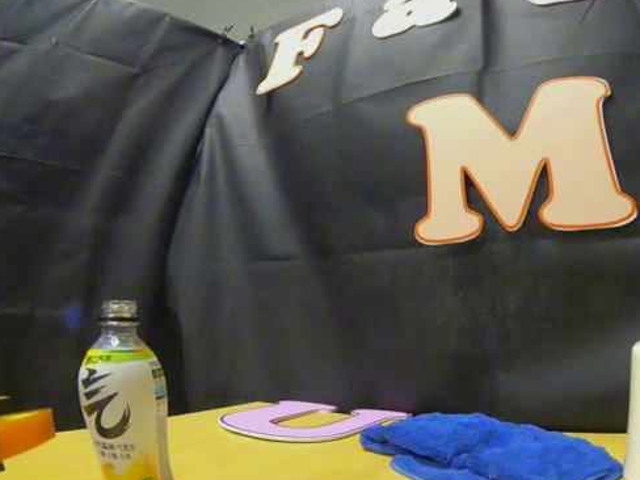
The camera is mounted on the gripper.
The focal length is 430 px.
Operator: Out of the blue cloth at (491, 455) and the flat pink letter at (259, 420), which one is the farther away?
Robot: the flat pink letter
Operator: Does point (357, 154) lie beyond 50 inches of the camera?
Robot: no
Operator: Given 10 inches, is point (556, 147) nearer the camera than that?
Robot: no
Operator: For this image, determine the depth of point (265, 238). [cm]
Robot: roughly 105.9 centimetres
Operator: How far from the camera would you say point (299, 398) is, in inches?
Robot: roughly 36.3 inches
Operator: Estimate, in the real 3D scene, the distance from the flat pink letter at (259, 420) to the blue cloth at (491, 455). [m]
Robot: roughly 0.477 metres
